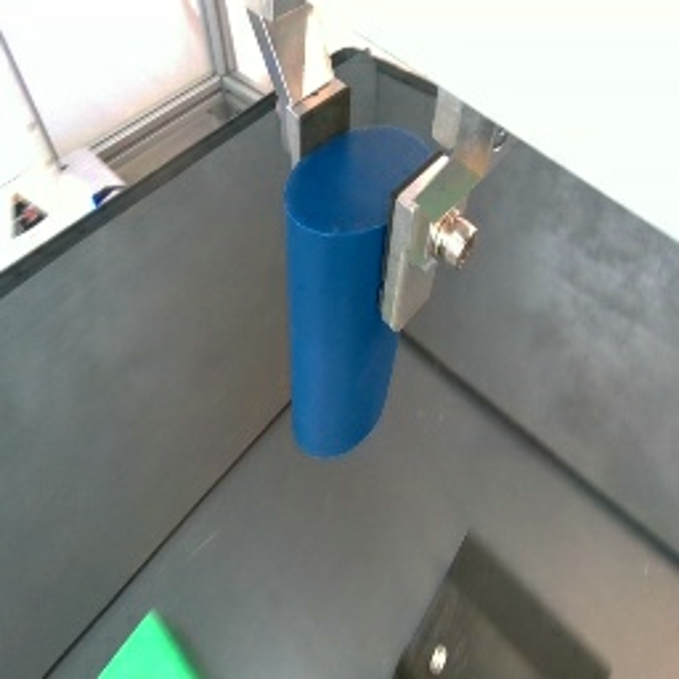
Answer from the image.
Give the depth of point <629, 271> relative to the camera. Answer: 38.6 centimetres
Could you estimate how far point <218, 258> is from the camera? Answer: 41.7 centimetres
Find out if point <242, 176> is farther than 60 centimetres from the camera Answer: no
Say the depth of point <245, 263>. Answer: 43.2 centimetres
